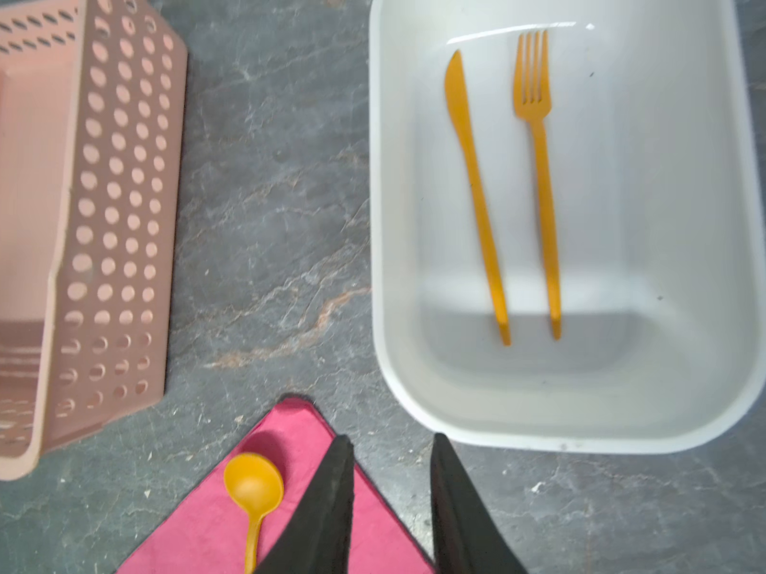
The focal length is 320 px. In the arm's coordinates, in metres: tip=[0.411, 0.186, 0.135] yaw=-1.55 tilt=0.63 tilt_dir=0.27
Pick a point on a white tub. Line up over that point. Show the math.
White tub: pixel (653, 373)
Going straight down, the gripper lands at: (409, 410)
Error right in the image ~ 0.123 m
Error up in the image ~ 0.013 m
Image right, in the arm's axes = (cos(yaw), sin(yaw)) = (cos(-1.55), sin(-1.55)) = (0.021, -1.000)
Image up, in the arm's axes = (-sin(yaw), cos(yaw)) = (1.000, 0.021)
Move = error right * image right + error up * image up = 0.123 * (0.021, -1.000) + 0.013 * (1.000, 0.021) = (0.016, -0.123) m
Target = tip + move = (0.411, 0.186) + (0.016, -0.123) = (0.427, 0.063) m
Length of the move = sqrt(0.016**2 + (-0.123)**2) = 0.124 m
Lined up before the move (within 0.02 m)? 0.124 >= 0.02, so no
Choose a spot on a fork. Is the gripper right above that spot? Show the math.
Fork: pixel (532, 66)
Going straight down, the gripper lands at: (409, 410)
Error right in the image ~ 0.077 m
Error up in the image ~ 0.194 m
Image right, in the arm's axes = (cos(yaw), sin(yaw)) = (cos(-1.55), sin(-1.55)) = (0.021, -1.000)
Image up, in the arm's axes = (-sin(yaw), cos(yaw)) = (1.000, 0.021)
Move = error right * image right + error up * image up = 0.077 * (0.021, -1.000) + 0.194 * (1.000, 0.021) = (0.196, -0.073) m
Target = tip + move = (0.411, 0.186) + (0.196, -0.073) = (0.607, 0.113) m
Length of the move = sqrt(0.196**2 + (-0.073)**2) = 0.209 m
Lined up (within 0.02 m)? 0.209 >= 0.02, so no
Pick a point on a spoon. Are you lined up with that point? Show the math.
Spoon: pixel (254, 485)
Going straight down, the gripper lands at: (409, 410)
Error right in the image ~ -0.107 m
Error up in the image ~ -0.060 m
Image right, in the arm's axes = (cos(yaw), sin(yaw)) = (cos(-1.55), sin(-1.55)) = (0.021, -1.000)
Image up, in the arm's axes = (-sin(yaw), cos(yaw)) = (1.000, 0.021)
Move = error right * image right + error up * image up = -0.107 * (0.021, -1.000) + (-0.060) * (1.000, 0.021) = (-0.062, 0.106) m
Target = tip + move = (0.411, 0.186) + (-0.062, 0.106) = (0.349, 0.292) m
Length of the move = sqrt((-0.062)**2 + 0.106**2) = 0.123 m
Lined up (within 0.02 m)? 0.123 >= 0.02, so no
